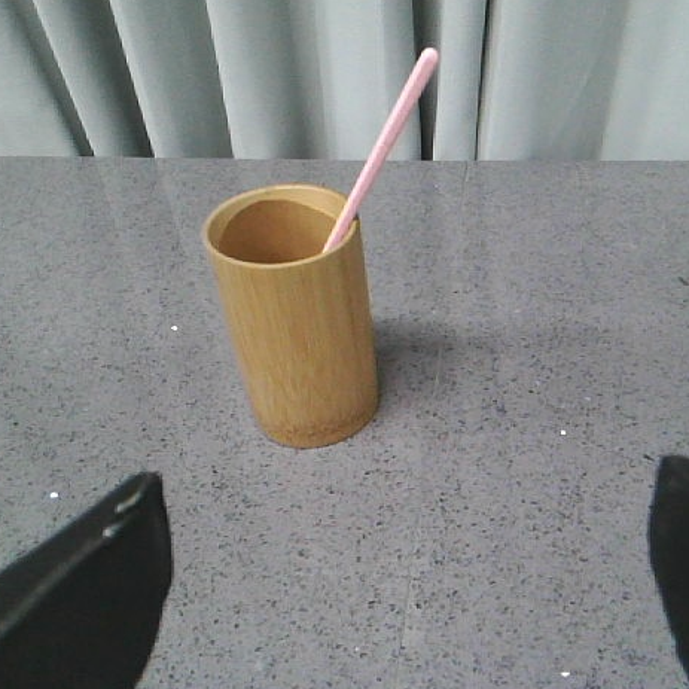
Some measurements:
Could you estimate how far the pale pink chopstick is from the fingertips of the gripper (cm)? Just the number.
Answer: 24.2
